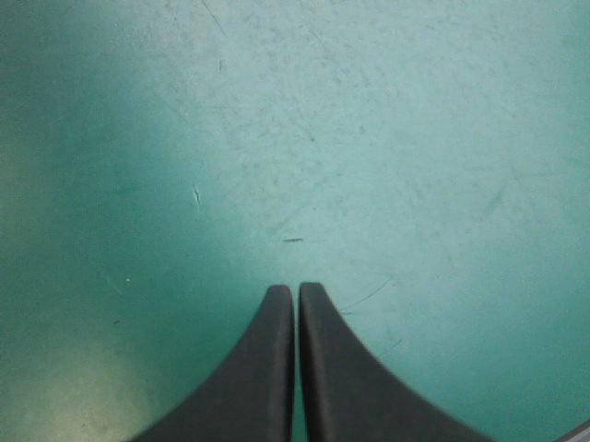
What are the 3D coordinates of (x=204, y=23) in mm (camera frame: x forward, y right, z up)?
(234, -44, 89)

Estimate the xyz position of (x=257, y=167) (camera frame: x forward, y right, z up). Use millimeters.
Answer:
(216, -16, 15)

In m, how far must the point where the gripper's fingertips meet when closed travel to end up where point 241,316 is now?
0.086

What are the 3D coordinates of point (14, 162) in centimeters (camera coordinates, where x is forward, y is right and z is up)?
(21.3, -12.8, 1.7)

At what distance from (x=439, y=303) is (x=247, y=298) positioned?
0.086 m

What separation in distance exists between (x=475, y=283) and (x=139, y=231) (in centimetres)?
15.3

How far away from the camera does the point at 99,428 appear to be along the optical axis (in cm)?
18.9

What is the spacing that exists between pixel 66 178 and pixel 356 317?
0.146 m

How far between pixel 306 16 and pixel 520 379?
0.199 meters

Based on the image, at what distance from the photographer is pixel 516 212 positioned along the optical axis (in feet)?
0.708

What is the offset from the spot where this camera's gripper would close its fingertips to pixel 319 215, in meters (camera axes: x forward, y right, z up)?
(0.092, 0.011, 0.023)

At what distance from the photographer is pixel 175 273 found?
0.671ft

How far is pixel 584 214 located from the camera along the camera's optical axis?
0.217m

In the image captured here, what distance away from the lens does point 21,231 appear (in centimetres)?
20.5

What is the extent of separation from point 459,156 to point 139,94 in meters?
0.158

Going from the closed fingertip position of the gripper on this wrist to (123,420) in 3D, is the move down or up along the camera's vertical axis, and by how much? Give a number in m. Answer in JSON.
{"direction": "down", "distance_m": 0.060}

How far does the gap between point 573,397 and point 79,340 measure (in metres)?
0.213

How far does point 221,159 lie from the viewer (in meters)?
0.216

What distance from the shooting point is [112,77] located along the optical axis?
0.733 feet

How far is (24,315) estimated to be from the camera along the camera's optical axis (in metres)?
0.197

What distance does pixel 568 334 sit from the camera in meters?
0.204

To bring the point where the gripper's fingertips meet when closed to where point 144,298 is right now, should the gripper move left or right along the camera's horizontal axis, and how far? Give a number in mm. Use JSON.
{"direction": "left", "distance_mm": 66}
